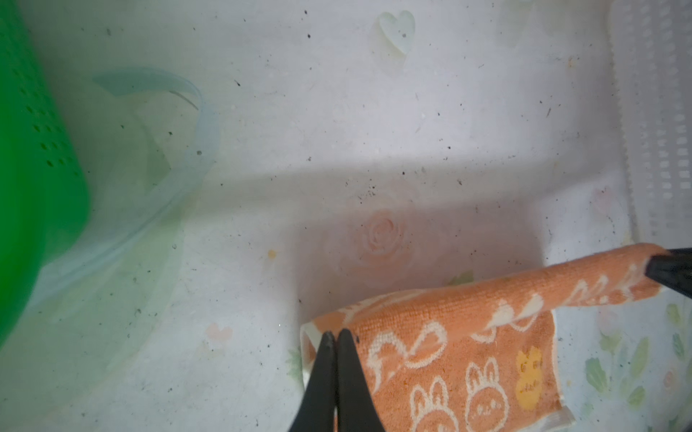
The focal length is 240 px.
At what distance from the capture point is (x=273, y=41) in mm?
172

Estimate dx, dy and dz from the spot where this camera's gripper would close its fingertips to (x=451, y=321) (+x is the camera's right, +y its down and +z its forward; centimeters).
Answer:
(6.0, 0.4, 3.1)

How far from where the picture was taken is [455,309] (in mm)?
128

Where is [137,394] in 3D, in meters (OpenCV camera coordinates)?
(-0.124, 0.108, 0.150)

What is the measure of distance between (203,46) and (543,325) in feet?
1.23

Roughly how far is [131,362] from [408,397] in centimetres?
19.9

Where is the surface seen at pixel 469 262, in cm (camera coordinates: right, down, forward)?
(12.1, 4.7, 22.3)

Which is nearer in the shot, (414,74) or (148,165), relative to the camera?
(148,165)

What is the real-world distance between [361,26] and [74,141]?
20.3 centimetres

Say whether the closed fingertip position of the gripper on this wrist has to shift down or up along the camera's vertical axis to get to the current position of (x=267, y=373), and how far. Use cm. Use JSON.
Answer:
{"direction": "down", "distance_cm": 5.9}

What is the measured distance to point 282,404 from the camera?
17.5 cm

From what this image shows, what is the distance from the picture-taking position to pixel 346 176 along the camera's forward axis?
0.616ft

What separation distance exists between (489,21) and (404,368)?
0.30 m

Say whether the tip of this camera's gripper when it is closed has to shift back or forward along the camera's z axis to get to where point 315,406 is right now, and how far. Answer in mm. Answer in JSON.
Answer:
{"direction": "back", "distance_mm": 33}

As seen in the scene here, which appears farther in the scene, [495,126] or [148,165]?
[495,126]

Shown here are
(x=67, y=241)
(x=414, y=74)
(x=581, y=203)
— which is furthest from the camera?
(x=581, y=203)

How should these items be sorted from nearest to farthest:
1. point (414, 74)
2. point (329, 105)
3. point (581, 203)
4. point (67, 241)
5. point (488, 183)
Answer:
1. point (67, 241)
2. point (329, 105)
3. point (414, 74)
4. point (488, 183)
5. point (581, 203)

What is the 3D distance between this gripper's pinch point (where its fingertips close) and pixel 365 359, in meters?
0.02

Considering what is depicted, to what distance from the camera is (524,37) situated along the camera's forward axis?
0.24 metres

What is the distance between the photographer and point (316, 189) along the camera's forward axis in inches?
7.14

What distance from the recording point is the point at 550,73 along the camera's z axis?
0.828 feet

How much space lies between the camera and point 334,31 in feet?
0.60

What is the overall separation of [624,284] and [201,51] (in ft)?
1.10

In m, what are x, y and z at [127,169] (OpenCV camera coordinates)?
(-0.127, -0.022, 0.147)

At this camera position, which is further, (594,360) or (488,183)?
(594,360)

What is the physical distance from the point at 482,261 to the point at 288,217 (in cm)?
18.4

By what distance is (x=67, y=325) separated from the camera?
14.0 cm
